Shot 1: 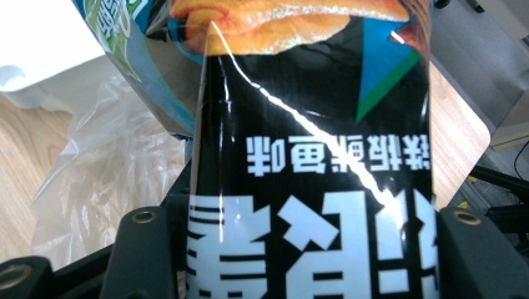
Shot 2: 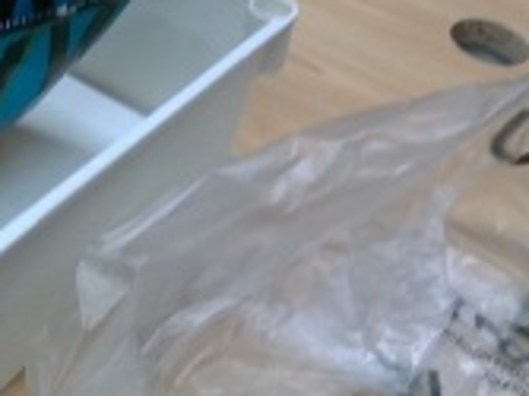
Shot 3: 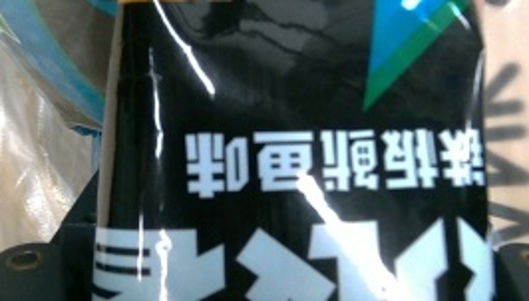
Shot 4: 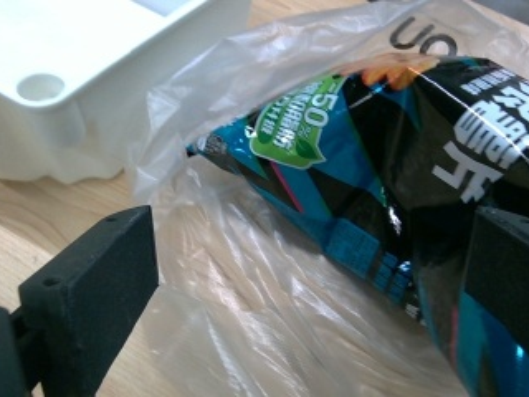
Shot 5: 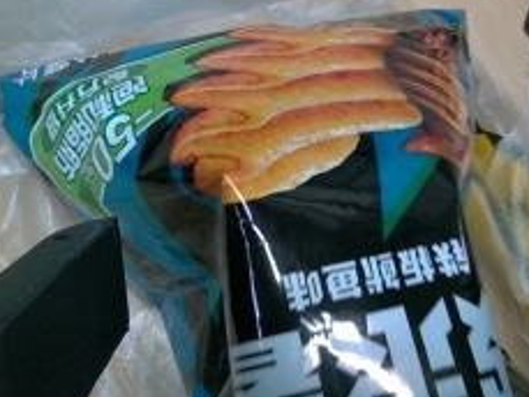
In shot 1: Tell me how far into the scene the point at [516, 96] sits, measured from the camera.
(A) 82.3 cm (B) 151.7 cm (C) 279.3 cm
B
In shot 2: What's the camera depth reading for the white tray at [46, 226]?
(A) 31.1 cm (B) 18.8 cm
B
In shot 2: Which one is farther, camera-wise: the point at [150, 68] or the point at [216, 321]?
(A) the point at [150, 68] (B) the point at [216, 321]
A
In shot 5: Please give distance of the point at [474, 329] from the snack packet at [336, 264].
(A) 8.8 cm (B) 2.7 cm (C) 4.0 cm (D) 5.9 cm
B
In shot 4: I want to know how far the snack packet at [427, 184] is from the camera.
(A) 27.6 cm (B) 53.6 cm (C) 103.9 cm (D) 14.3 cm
D
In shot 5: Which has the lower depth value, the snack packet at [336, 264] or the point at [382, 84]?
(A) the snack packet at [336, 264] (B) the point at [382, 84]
A
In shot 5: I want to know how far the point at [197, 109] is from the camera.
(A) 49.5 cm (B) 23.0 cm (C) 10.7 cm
C
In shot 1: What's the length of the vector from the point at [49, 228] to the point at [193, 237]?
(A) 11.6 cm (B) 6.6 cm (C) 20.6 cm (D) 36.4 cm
C
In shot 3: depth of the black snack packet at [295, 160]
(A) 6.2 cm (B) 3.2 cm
A
